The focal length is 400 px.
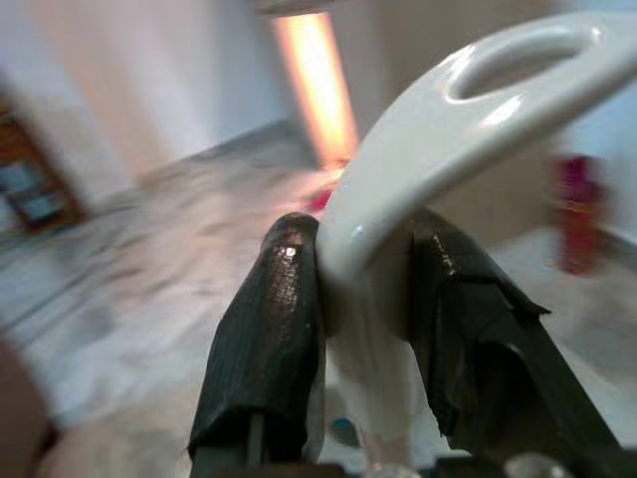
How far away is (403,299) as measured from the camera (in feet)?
0.255

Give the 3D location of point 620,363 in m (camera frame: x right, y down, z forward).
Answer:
(0.652, 0.283, 0.870)

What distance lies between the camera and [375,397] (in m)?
0.097

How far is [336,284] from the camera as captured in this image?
0.234 feet

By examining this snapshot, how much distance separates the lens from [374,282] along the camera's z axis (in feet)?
0.233

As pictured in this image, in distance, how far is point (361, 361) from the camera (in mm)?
87

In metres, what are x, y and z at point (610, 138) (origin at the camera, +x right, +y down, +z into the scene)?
(0.669, -0.215, 0.921)

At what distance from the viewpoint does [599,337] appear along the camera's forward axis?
911mm

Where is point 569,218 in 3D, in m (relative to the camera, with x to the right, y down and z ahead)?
(0.600, -0.035, 0.959)

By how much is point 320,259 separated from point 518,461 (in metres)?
0.050

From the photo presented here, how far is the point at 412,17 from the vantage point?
0.856 m

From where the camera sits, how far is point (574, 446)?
0.066 m

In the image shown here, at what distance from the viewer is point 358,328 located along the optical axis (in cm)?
7.9
